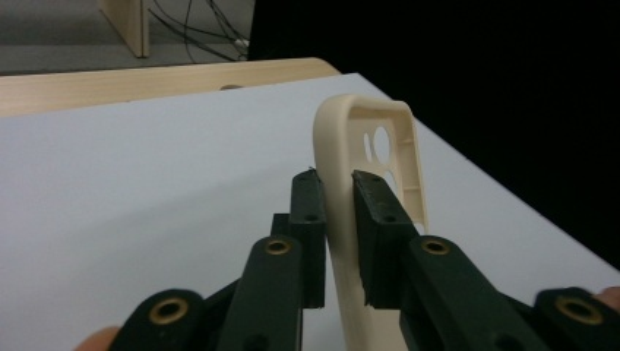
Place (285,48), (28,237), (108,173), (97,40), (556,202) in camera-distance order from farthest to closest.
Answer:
(97,40) → (285,48) → (556,202) → (108,173) → (28,237)

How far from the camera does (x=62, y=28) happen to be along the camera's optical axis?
154.3 cm

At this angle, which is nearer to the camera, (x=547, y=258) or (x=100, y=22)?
(x=547, y=258)

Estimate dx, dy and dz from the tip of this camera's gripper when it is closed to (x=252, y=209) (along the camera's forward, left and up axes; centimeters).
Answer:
(18.2, 6.3, -2.4)

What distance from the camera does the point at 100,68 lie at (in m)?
1.43

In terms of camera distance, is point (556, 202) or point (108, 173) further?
point (556, 202)

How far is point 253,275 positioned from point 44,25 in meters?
2.07

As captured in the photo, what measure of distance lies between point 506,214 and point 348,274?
1.327ft

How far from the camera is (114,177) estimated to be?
27.1cm

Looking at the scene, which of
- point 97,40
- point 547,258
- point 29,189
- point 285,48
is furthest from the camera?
point 97,40

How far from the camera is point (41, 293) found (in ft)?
0.64

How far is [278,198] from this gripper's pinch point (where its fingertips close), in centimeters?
20.8

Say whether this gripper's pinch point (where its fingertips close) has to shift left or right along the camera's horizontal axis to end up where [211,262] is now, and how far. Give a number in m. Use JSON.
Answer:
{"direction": "left", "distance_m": 0.086}

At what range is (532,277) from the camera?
1.150 feet

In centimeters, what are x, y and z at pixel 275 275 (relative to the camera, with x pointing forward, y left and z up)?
(6.1, 0.6, -1.9)

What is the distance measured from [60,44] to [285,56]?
1043 millimetres

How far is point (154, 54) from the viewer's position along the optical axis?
1.60 meters

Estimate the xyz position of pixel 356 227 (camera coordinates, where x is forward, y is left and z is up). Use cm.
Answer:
(9.9, -1.5, -1.6)

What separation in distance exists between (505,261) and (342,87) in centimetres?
34.8

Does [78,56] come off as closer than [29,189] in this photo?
No

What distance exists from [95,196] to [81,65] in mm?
1506

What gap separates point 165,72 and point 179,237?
0.946 ft

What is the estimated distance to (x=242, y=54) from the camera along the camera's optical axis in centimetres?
187.0

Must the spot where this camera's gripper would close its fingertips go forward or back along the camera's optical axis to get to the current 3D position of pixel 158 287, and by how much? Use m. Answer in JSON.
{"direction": "forward", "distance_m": 0.106}

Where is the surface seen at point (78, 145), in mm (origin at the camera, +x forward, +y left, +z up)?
(282, 207, 27)

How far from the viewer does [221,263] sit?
247mm

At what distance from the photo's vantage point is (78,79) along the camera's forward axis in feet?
1.23
